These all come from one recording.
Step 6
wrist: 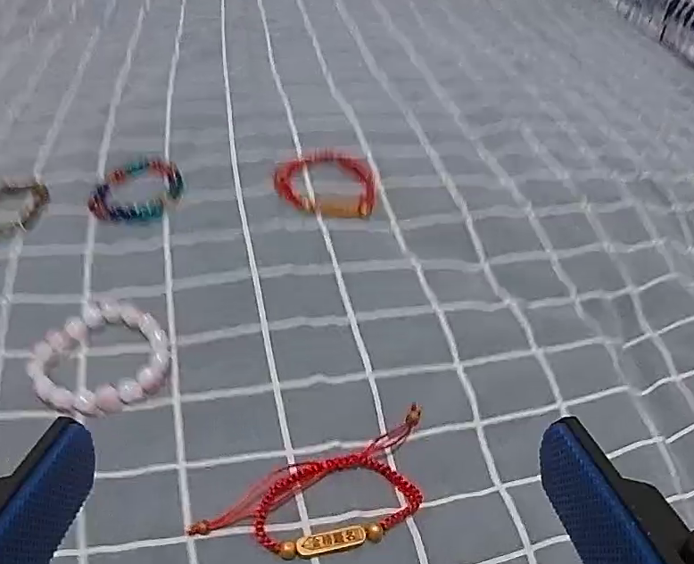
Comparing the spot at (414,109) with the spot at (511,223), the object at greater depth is the spot at (414,109).
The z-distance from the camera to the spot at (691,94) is 23.1 in.
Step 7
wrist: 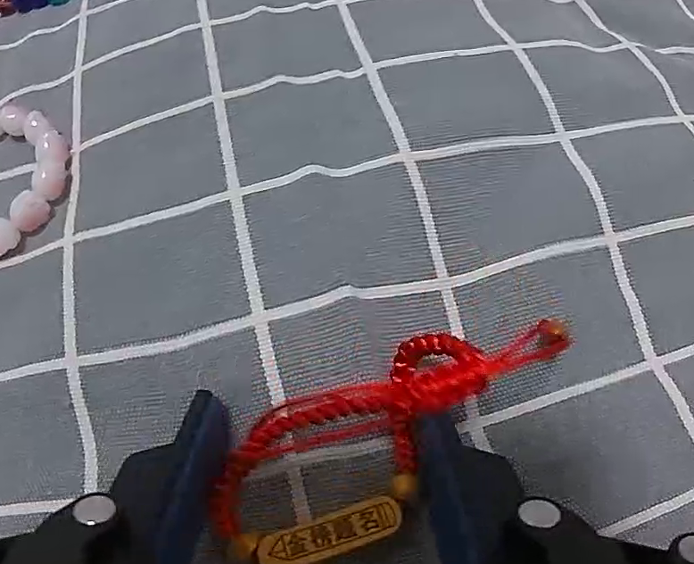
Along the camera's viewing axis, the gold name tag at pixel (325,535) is 3.9 in out.
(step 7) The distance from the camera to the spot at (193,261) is 5.4 in.
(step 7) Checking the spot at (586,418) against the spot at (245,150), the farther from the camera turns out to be the spot at (245,150).
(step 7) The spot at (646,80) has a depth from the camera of 6.4 in.
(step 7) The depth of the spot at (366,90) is 6.3 in.
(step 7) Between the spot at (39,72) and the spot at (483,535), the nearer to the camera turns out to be the spot at (483,535).
